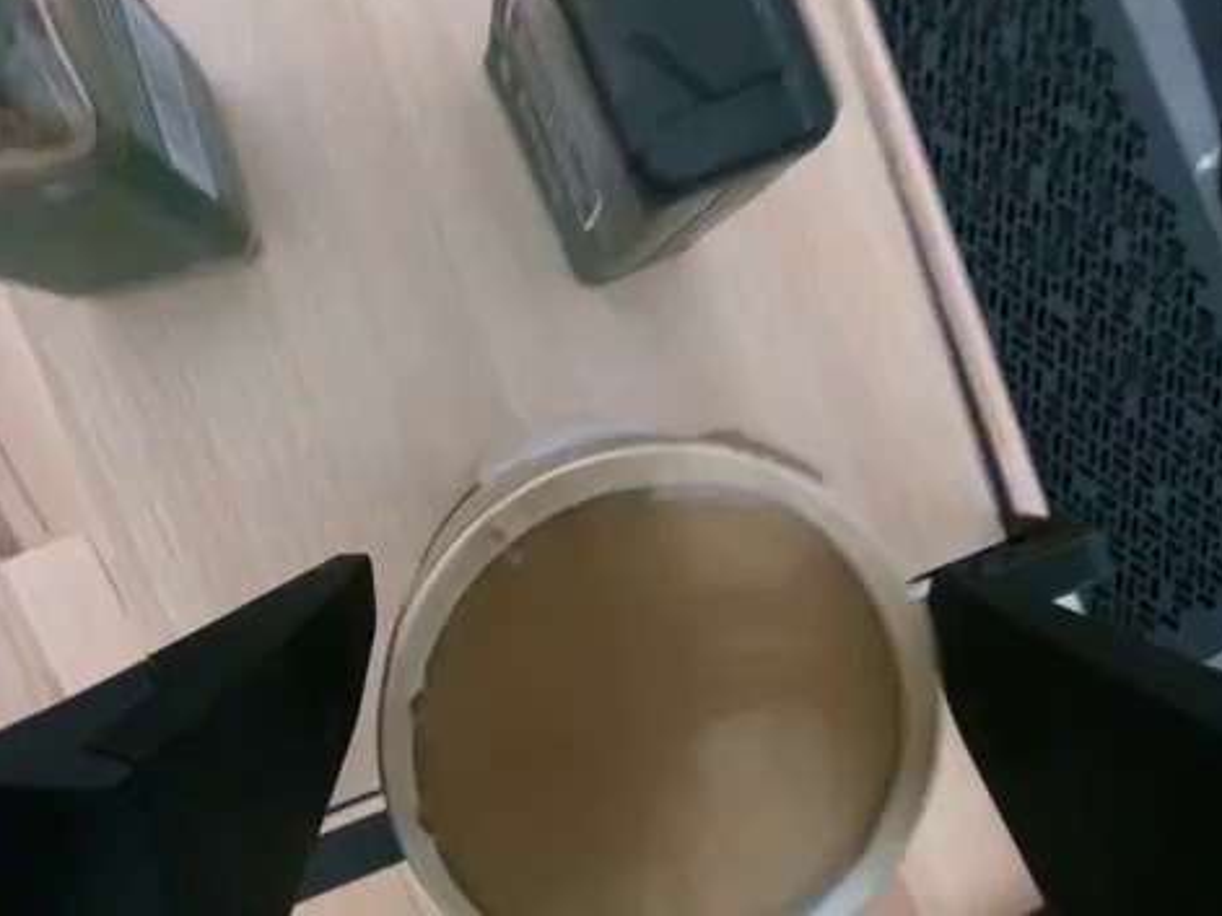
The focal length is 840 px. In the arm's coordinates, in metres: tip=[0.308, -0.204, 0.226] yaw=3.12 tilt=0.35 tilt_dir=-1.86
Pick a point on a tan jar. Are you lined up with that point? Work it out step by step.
Tan jar: at (657, 681)
Going straight down, the gripper lands at: (659, 599)
Offset right in the image ≈ -0.004 m
Offset up in the image ≈ -0.004 m
Image right, in the arm's axes = (cos(yaw), sin(yaw)) = (cos(3.12), sin(3.12)) = (-1.000, 0.022)
Image up, in the arm's axes = (-sin(yaw), cos(yaw)) = (-0.022, -1.000)
Move = offset right × image right + offset up × image up = -0.004 × (-1.000, 0.022) + (-0.004) × (-0.022, -1.000) = (0.004, 0.004) m
Target = tip + move = (0.308, -0.204) + (0.004, 0.004) = (0.312, -0.200) m
Distance to move = √(0.004² + 0.004²) = 0.006 m
Lined up (within 0.02 m)? 0.006 < 0.02, so yes
